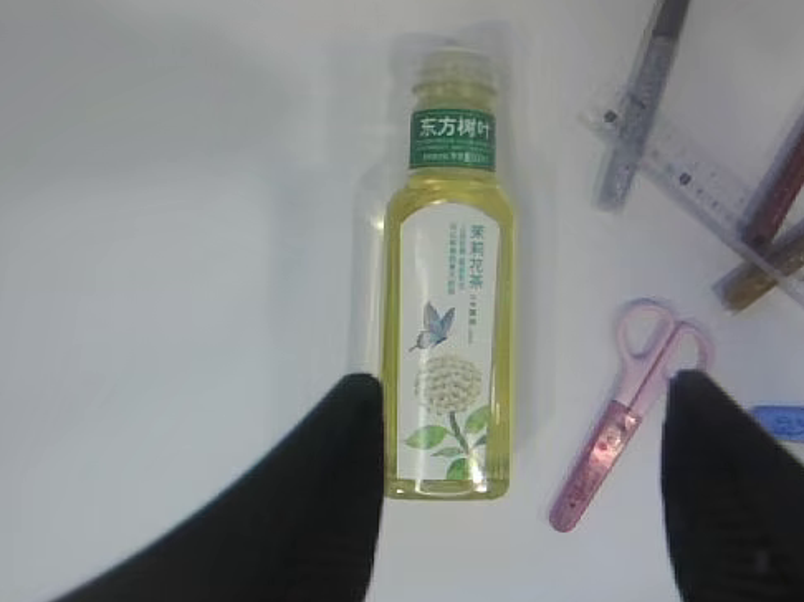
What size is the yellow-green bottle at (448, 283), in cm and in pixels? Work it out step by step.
True size ≈ 20.2 cm
Edge pixels: (448, 48), (448, 498)
Apparent size = 498 - 48 = 450 px
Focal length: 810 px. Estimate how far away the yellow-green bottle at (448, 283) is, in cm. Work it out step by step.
Depth = focal length × true size / apparent size = 810 × 20.2 / 450 = 36.4 cm
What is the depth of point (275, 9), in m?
0.420
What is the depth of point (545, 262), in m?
0.420
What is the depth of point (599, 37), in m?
0.434
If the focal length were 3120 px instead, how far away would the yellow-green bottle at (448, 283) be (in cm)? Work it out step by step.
Depth = focal length × true size / apparent size = 3120 × 20.2 / 450 = 140.1 cm
